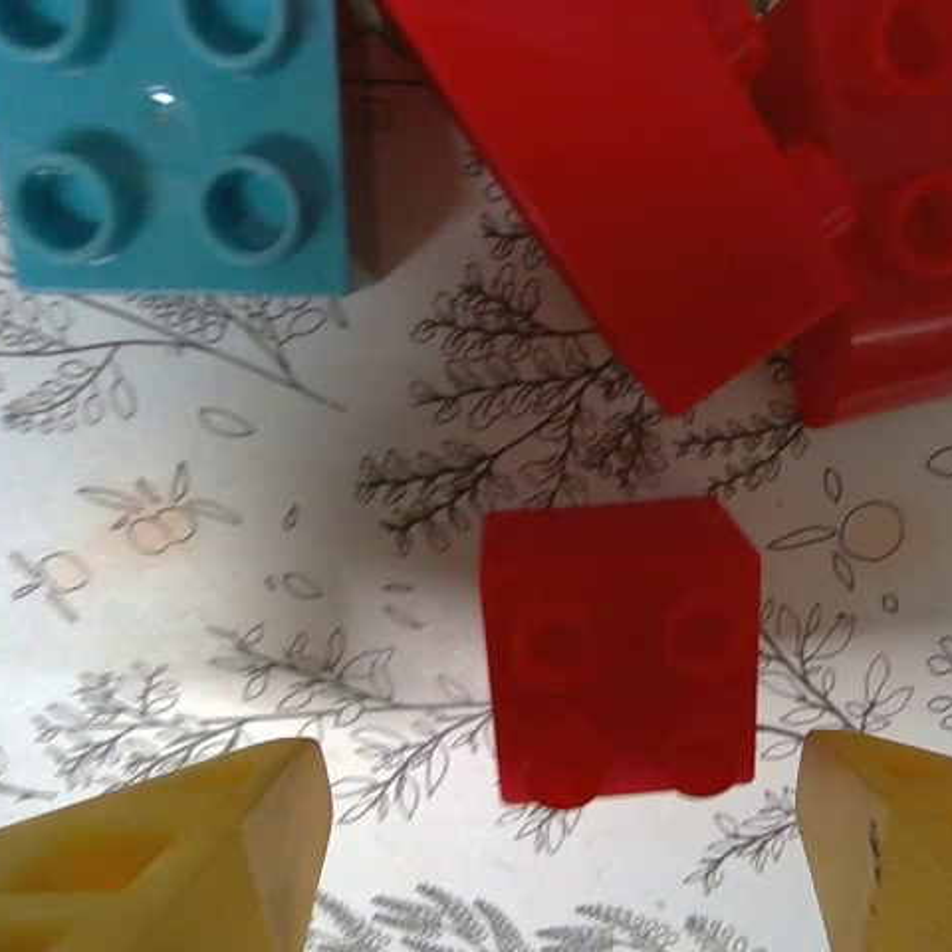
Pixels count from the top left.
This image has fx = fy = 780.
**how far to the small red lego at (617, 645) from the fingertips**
Around 19 millimetres to the small red lego at (617, 645).

